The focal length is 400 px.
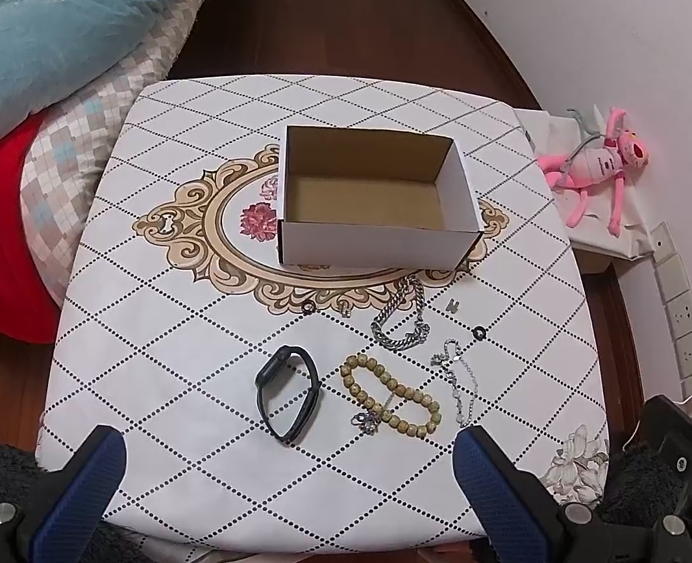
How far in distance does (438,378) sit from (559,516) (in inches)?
11.11

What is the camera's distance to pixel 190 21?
2.155ft

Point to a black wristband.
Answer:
(289, 400)

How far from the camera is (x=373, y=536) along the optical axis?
0.907ft

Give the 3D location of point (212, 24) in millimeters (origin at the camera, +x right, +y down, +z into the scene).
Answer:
(-510, -1100, 1359)

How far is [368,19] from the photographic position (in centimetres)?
148.3

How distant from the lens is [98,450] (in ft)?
0.26

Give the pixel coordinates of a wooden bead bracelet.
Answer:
(389, 398)

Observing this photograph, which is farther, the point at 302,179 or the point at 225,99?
the point at 225,99

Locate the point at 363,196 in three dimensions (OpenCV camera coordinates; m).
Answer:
(0.020, -0.092, 0.423)

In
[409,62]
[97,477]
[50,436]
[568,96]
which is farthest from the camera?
[409,62]

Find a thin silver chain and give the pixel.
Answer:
(457, 385)

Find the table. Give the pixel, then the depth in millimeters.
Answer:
(219, 482), 278 millimeters

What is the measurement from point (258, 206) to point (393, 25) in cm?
153.8

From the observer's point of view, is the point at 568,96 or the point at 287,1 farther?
the point at 287,1

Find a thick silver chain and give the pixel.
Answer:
(402,318)

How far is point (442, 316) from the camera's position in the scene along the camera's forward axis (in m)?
0.37

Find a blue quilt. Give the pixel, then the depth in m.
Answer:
[10,45], 0.302 m

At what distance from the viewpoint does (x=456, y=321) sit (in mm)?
373

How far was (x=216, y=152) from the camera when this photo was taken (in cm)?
43.2

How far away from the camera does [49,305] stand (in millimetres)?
441

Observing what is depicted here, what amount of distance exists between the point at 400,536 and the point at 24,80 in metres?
0.64

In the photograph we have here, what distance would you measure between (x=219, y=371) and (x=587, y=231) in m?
0.85
